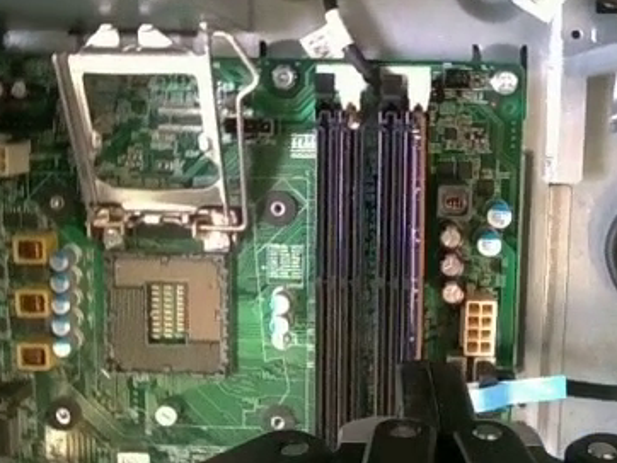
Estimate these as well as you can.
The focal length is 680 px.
In this picture, how far from the camera is the green motherboard at (283, 271) (inches)?
Answer: Its depth is about 9.1 inches.
Between the ram at (416, 237) and the open processor socket at (164, 322), which is at greater depth?
Answer: The open processor socket lies farther out.
Estimate depth: the spot at pixel (31, 234). (Unit: inches)
Answer: About 9.1 inches from the camera.
From where this photo was taken, how far away is the spot at pixel (205, 145) (inches)?
Answer: I'd estimate 8.3 inches.
camera distance: the spot at pixel (31, 440) less than the spot at pixel (84, 171)? True or false?
Answer: false
If you stretched a string from the ram at (416, 237) straight to the open processor socket at (164, 322), how long would it be (inches)?
Answer: Around 3.6 inches.
What is the distance between the camera and the spot at pixel (178, 160) (inches)?
Answer: The depth is 9.0 inches.
